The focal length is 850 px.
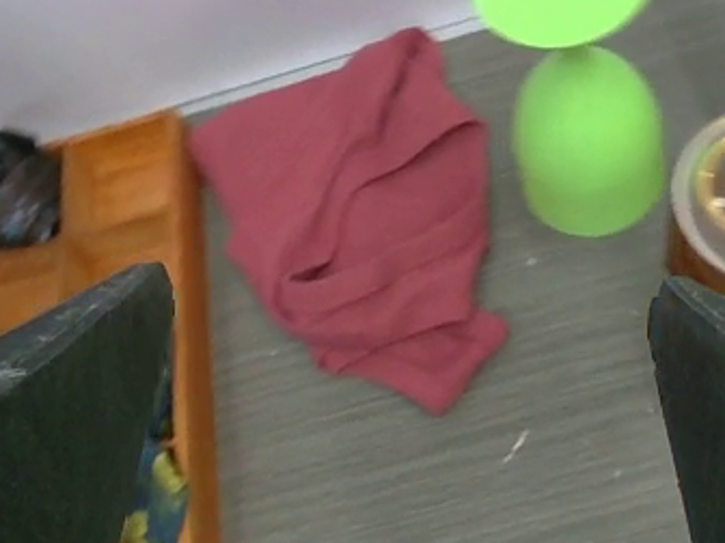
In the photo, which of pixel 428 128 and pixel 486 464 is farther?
pixel 428 128

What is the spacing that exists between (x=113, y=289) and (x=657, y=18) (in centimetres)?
58.9

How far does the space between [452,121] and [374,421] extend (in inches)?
8.59

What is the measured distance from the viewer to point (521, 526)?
0.500 m

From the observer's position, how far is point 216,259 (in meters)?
0.633

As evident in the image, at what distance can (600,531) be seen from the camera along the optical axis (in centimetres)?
48.6

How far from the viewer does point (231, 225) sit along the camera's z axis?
628 mm

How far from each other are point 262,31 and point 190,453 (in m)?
0.329

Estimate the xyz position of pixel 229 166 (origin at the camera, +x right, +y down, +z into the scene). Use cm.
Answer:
(-9.8, -7.9, 63.4)

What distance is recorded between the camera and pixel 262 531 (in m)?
0.540

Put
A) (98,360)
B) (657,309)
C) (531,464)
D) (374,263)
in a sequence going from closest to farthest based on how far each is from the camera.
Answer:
(98,360)
(657,309)
(531,464)
(374,263)

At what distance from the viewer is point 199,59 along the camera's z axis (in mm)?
683

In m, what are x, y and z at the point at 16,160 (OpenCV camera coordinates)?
(-0.249, -0.081, 0.622)

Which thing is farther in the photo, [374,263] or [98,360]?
[374,263]

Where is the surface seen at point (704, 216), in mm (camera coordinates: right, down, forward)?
(109, -17, 261)

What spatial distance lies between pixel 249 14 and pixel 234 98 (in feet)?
0.260

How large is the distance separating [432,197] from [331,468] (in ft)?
0.627

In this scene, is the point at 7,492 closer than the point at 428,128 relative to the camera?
Yes

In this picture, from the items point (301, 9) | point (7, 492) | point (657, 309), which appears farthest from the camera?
point (301, 9)

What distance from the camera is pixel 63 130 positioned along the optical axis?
73.4cm

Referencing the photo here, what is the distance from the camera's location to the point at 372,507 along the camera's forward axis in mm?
528

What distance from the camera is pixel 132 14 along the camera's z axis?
2.070 ft

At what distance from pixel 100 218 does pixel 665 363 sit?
590mm
